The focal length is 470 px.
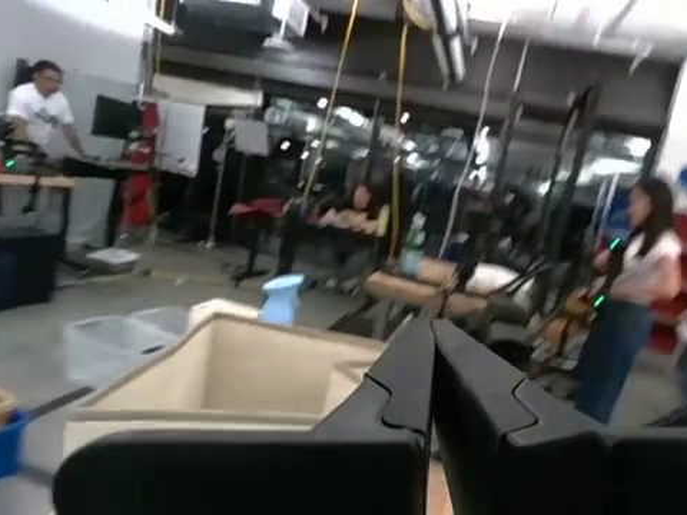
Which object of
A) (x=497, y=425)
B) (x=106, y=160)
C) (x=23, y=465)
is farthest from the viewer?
(x=106, y=160)

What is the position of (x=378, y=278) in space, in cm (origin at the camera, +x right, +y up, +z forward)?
(17.6, -10.2, 226.4)

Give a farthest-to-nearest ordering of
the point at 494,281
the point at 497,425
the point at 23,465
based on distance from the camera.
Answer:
the point at 494,281
the point at 23,465
the point at 497,425

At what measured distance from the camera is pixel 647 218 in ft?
7.262

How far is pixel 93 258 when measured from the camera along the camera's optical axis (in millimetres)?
4909

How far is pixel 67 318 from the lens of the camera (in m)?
3.582

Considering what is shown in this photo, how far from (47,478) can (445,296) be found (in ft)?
5.764

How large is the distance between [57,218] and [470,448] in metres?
4.614

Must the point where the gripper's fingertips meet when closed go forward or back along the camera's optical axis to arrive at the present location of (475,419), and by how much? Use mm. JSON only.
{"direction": "back", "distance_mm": 42}

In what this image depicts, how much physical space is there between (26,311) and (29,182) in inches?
37.39

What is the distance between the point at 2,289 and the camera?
3.447 metres

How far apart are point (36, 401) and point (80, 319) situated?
1291mm

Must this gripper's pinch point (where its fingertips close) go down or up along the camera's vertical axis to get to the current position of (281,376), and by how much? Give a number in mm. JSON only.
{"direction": "down", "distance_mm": 131}

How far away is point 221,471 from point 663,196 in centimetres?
271.4

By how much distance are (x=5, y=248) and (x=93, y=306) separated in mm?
770

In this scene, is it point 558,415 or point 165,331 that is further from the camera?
point 165,331

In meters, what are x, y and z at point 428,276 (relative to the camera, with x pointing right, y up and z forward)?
(0.446, -0.100, 2.382)

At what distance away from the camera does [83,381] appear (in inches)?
104.55

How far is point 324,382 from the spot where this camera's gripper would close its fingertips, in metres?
0.517

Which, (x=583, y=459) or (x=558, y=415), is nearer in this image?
(x=583, y=459)

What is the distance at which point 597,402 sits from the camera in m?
2.229

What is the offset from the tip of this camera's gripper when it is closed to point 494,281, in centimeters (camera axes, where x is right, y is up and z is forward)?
(80.2, -10.8, 234.5)

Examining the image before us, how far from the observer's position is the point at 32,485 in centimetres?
181.3

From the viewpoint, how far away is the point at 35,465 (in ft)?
6.320

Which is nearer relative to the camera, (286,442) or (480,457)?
(286,442)

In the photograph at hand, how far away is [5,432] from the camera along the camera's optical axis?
5.824ft

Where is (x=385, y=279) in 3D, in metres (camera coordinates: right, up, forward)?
(0.210, -0.108, 2.260)
